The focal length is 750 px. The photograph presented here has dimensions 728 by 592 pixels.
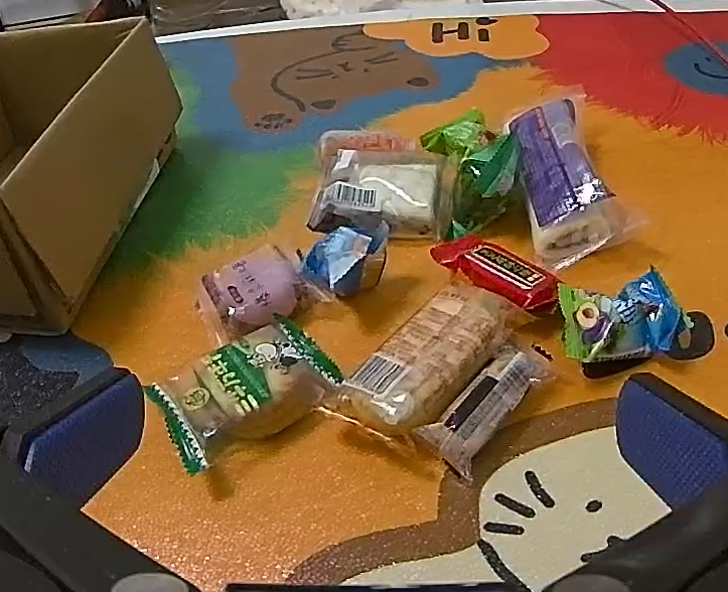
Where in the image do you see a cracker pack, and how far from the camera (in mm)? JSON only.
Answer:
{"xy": [432, 349], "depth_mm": 328}

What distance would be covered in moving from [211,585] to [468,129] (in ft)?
0.972

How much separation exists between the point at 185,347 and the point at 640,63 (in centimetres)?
39.6

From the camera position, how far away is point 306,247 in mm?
430

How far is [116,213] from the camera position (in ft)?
1.425

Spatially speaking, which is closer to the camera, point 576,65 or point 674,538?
point 674,538

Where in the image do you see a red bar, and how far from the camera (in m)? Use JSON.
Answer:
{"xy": [497, 274], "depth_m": 0.366}

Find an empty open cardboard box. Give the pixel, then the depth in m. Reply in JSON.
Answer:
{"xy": [9, 188], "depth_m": 0.341}

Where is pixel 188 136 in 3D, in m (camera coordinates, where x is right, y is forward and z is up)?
(-0.132, 0.546, 0.118)

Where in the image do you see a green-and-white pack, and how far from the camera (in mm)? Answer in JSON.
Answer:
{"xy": [246, 380], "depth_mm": 334}

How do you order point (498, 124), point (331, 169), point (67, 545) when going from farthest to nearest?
point (498, 124), point (331, 169), point (67, 545)

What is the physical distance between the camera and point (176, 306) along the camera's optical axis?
1.347ft

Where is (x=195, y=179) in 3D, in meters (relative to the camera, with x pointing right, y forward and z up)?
(-0.115, 0.503, 0.078)

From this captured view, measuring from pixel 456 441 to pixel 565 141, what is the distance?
0.195 m

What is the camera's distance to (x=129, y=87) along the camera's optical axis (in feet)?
1.470

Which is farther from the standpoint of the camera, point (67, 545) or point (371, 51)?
point (371, 51)

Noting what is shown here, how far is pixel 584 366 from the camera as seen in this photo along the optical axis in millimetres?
338

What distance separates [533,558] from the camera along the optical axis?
0.276m

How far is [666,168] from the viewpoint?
0.435 meters

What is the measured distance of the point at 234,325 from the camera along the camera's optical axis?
0.373m

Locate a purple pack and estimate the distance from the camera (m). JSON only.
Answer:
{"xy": [251, 289], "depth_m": 0.377}

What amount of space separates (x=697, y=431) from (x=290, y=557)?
0.727 feet
